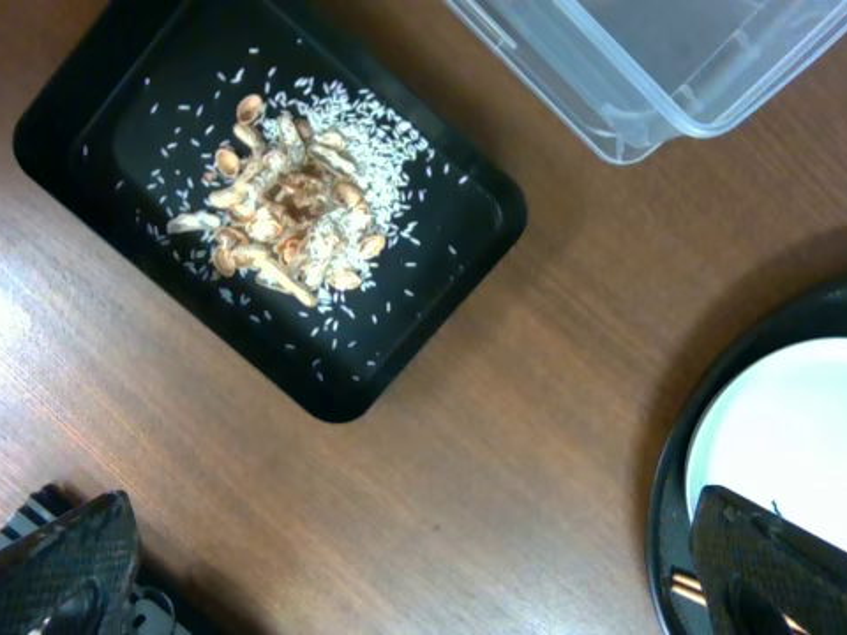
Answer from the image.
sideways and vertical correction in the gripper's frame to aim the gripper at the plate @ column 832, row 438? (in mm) Right by 273 mm / down by 164 mm.
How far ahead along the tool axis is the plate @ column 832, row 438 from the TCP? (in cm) About 23.3 cm.
